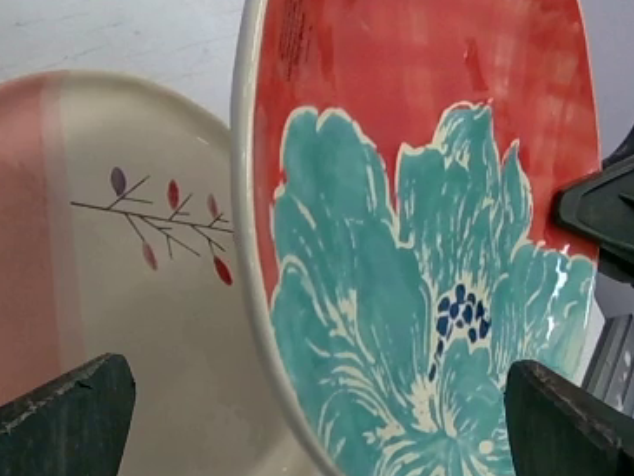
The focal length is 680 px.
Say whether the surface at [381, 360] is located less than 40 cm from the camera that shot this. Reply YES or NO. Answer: YES.
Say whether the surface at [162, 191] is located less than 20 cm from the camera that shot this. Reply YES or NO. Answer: NO.
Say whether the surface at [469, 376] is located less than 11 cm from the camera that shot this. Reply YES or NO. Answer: NO.
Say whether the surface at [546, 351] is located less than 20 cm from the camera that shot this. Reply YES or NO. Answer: NO.
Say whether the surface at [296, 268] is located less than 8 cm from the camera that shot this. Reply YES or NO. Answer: NO.
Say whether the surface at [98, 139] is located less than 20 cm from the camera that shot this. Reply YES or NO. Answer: NO.
